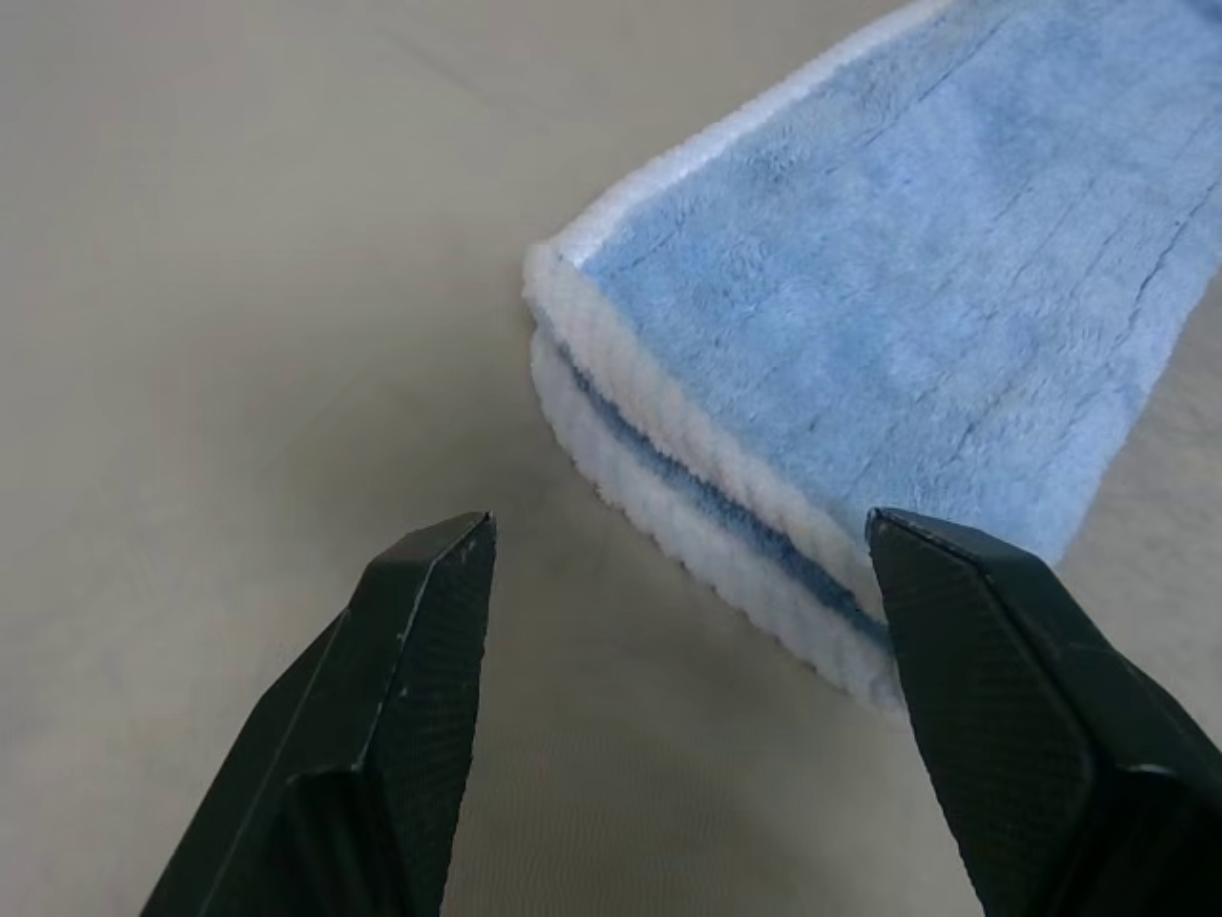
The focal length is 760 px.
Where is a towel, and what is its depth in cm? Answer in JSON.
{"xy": [909, 285], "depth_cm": 14.8}
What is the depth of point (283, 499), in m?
0.128
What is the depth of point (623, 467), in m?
0.131
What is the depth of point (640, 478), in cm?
12.9
